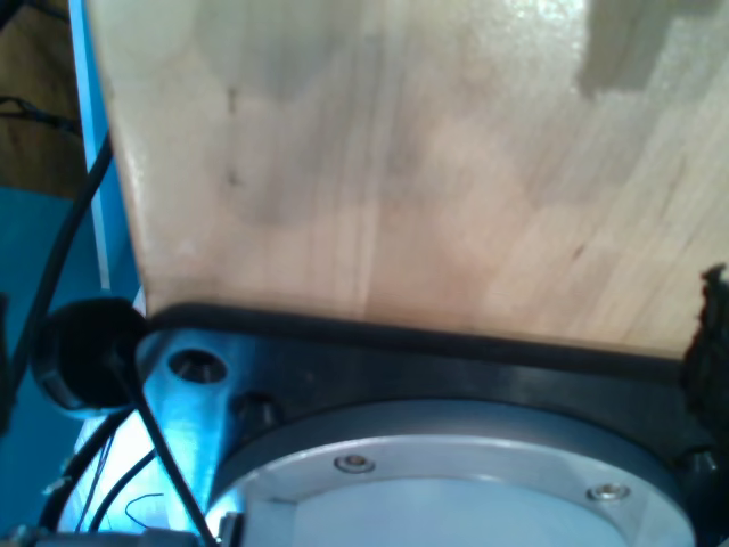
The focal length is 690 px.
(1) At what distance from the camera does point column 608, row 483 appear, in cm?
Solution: 14.7 cm
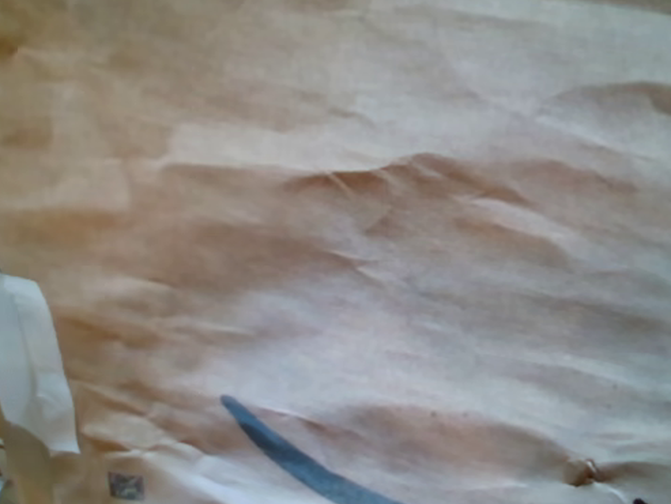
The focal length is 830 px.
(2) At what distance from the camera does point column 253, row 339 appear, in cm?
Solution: 34.3 cm
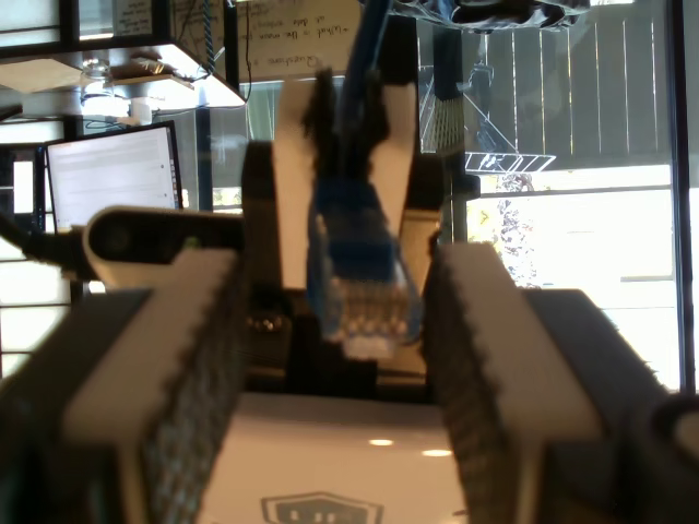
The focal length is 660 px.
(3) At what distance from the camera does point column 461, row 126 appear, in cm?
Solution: 269.6 cm
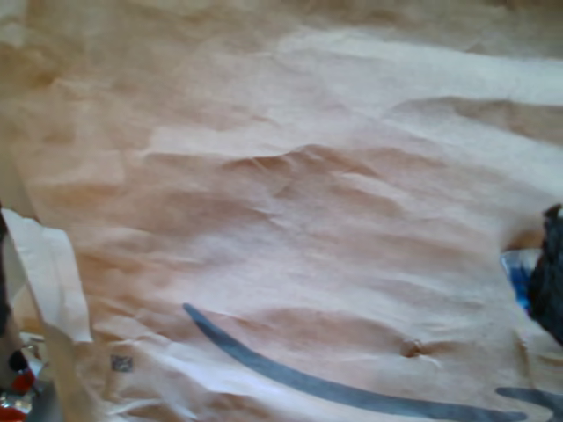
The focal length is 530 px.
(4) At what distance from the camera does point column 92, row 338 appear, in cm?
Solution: 42.5 cm
